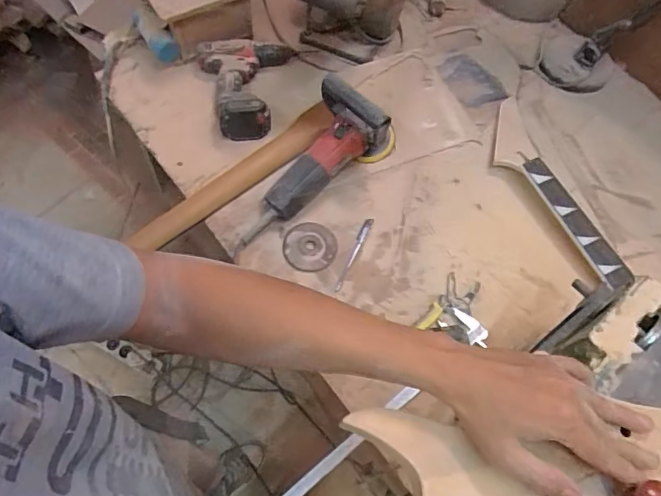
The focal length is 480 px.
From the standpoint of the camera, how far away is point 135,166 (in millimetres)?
1712

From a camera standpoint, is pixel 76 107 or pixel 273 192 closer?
pixel 273 192

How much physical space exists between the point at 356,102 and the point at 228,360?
48.8 cm

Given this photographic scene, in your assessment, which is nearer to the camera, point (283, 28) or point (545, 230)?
point (545, 230)

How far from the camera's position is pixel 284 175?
0.792 metres

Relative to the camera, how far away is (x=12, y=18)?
1614mm

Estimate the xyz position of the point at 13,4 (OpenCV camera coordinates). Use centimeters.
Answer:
(-105.1, -80.7, 158.7)

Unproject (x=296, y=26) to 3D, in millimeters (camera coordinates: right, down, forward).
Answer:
(-72, -463, 1009)

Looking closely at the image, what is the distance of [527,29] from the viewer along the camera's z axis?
1.034 meters

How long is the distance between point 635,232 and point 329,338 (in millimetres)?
704

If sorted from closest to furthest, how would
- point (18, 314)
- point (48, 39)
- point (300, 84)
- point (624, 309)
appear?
point (18, 314) → point (624, 309) → point (300, 84) → point (48, 39)

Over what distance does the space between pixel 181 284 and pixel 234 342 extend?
60mm

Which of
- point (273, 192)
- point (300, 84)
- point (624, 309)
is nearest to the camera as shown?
point (624, 309)

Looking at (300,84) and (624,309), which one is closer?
(624,309)

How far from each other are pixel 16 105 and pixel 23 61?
15.7cm

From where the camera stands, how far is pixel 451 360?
381 mm

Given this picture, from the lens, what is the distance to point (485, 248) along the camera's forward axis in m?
0.819

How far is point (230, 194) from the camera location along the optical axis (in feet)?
2.696

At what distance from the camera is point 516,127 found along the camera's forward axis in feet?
3.035

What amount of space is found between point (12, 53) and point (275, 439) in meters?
1.594

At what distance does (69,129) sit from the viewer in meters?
1.747

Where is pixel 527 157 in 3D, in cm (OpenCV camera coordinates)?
(35.0, -16.2, 86.5)

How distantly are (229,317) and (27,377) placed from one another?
0.138m
